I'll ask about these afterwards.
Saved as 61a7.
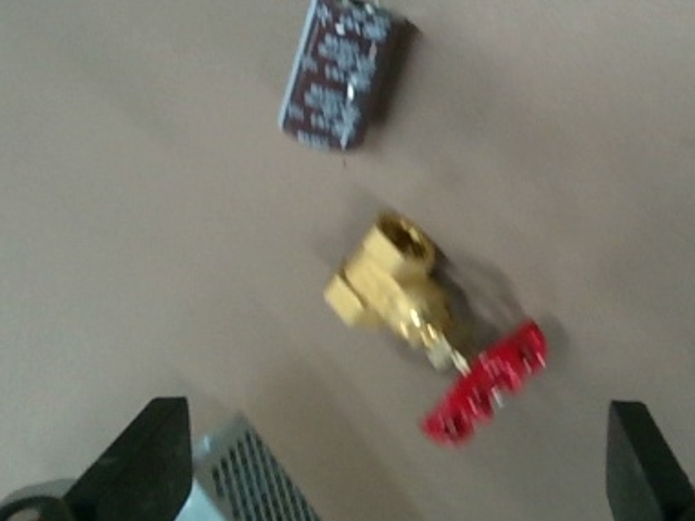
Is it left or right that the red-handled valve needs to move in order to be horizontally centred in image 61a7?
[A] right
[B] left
[B] left
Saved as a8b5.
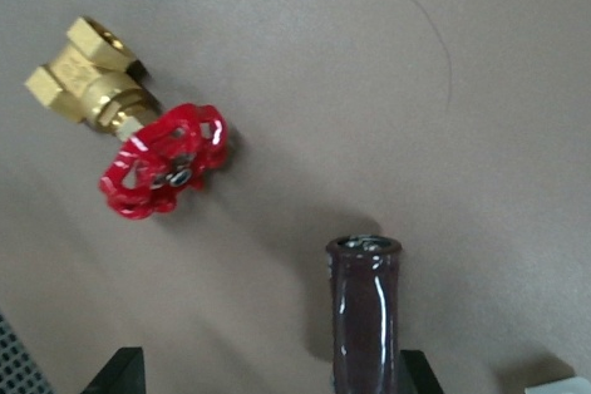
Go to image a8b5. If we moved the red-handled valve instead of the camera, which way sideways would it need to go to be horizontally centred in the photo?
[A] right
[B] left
[A] right
